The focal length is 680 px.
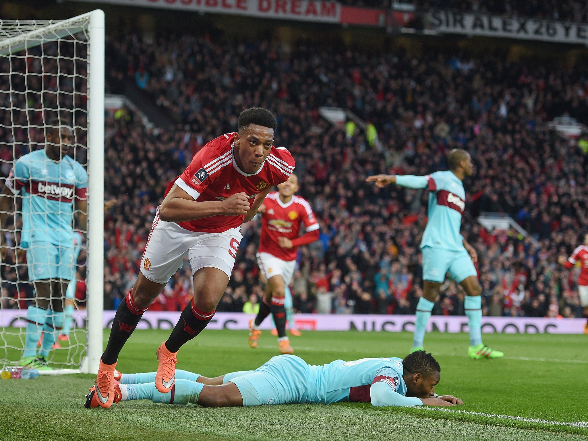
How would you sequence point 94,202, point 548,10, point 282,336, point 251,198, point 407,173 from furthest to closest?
point 548,10 → point 407,173 → point 282,336 → point 94,202 → point 251,198

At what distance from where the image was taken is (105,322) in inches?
592

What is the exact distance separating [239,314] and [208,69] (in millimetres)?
11443

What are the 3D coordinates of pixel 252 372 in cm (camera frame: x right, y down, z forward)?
(-28, 105, 466)

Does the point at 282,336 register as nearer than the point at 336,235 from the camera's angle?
Yes

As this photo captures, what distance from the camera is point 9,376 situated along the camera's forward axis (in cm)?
612

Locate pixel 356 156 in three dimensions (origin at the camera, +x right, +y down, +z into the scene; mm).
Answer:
(2179, -2219, 23594)

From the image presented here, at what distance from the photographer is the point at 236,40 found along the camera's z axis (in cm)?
2616

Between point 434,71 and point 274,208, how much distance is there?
66.9 feet

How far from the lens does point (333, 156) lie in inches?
894

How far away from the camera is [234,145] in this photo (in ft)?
15.0

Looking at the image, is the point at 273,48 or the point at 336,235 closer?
the point at 336,235

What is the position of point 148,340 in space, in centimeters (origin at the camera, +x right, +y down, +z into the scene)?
(-253, 208, 1177)

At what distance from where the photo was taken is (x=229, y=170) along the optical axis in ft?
15.1

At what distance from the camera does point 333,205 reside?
21344 millimetres

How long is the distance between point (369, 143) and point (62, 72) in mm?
11404

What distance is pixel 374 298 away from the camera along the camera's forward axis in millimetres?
18203

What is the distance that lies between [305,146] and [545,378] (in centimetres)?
1657

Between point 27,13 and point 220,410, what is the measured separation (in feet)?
78.1

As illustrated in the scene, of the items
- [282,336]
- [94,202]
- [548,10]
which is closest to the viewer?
[94,202]

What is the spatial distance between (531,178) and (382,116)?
19.4 feet

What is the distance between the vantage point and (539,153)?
1022 inches
